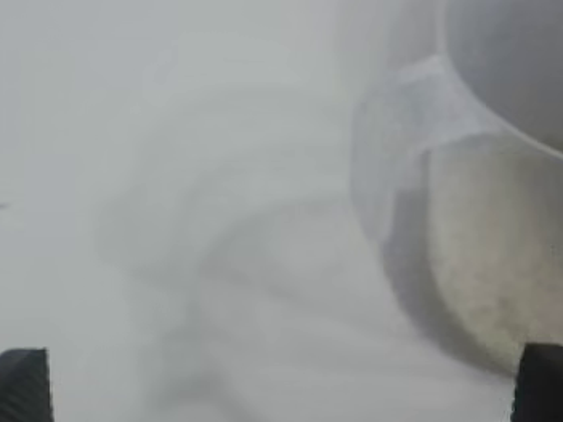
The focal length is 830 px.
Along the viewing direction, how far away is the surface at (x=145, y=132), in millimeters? 253 millimeters
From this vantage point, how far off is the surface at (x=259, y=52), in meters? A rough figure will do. 0.27 meters
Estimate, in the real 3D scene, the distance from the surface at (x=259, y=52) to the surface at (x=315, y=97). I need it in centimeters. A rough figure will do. 3 centimeters
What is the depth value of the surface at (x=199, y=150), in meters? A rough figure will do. 0.25 meters
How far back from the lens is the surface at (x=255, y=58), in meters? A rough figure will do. 0.27 meters
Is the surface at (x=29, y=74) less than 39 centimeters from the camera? yes
